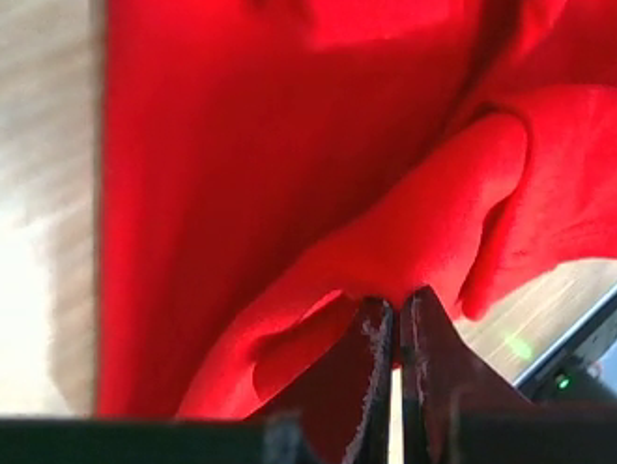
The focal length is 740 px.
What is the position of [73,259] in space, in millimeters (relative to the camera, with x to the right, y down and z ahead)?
(-54, 6, 181)

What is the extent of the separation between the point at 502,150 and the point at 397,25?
4.5 cm

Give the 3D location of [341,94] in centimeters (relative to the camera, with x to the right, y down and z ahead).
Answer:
(0.9, -3.7, 19.9)

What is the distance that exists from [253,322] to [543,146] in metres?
0.10

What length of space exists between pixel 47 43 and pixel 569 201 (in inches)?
6.28

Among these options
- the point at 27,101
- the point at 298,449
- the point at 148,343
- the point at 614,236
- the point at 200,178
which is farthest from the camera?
the point at 614,236

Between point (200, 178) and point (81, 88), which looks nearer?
point (81, 88)

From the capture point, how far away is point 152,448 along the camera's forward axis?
0.113ft

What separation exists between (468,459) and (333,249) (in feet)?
0.45

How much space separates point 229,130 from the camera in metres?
0.18

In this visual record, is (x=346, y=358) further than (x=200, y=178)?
No

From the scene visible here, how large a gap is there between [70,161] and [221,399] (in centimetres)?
7.1

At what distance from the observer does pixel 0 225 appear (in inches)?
6.42

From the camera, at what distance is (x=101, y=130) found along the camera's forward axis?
0.16m

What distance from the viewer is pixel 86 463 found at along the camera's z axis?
0.03 meters

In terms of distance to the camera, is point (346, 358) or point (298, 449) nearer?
point (298, 449)

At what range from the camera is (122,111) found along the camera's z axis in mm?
160

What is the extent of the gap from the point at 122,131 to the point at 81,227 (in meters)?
0.03

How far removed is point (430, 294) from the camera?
0.13 meters

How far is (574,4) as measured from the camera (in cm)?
23.7

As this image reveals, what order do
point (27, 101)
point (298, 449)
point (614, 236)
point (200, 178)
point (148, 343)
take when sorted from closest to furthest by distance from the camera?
1. point (298, 449)
2. point (27, 101)
3. point (200, 178)
4. point (148, 343)
5. point (614, 236)

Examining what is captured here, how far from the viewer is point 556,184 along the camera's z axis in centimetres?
21.8

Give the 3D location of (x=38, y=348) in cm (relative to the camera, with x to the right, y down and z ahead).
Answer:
(-6.5, 2.8, 19.1)
